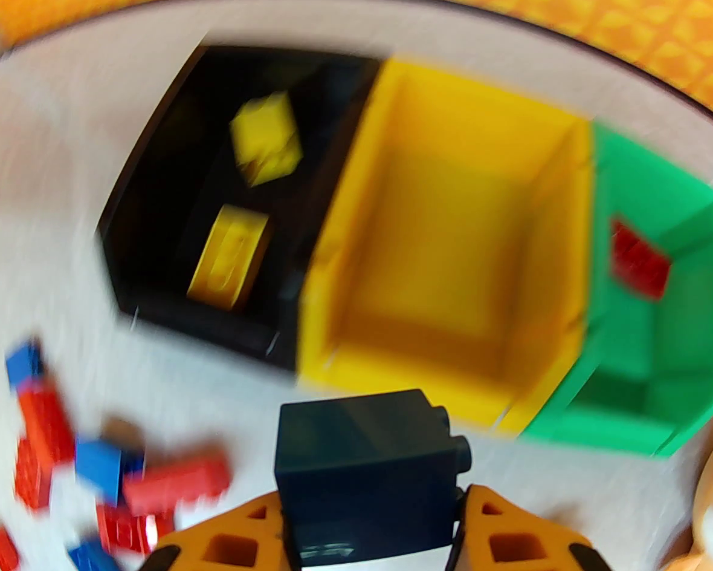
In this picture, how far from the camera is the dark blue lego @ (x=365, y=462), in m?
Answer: I'd say 0.069 m.
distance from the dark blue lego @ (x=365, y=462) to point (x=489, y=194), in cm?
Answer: That's roughly 22.7 cm.
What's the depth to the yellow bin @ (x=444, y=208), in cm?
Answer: The depth is 25.4 cm.
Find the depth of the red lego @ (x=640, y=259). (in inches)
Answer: 8.8 in.
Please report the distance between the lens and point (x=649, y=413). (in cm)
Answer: It's 21.1 cm away.
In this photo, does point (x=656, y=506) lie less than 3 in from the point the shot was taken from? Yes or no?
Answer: no
